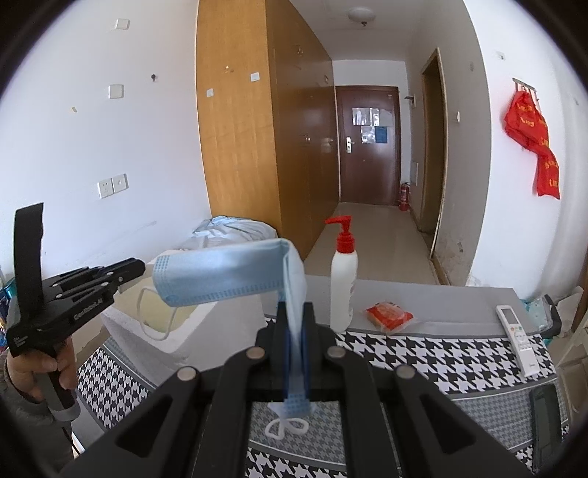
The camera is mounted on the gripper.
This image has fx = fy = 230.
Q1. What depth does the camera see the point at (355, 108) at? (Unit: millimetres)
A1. 3007mm

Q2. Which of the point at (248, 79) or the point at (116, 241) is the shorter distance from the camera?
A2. the point at (116, 241)

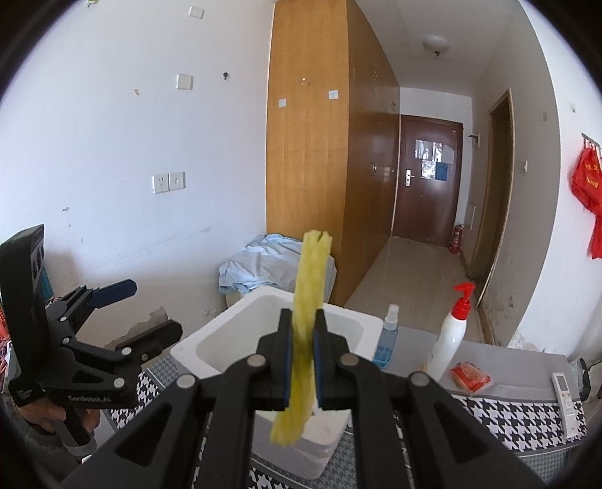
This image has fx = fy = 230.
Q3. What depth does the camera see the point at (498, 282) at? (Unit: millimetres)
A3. 1338mm

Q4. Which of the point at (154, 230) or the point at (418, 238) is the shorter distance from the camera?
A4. the point at (154, 230)

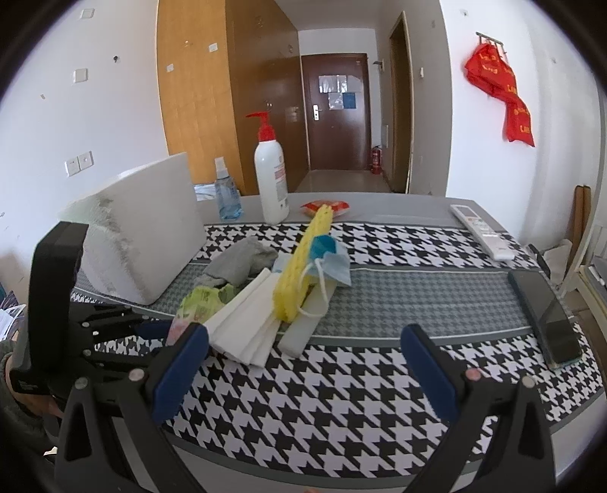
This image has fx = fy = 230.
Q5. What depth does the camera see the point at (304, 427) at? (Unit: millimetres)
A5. 139mm

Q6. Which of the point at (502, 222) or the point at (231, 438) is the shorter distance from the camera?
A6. the point at (231, 438)

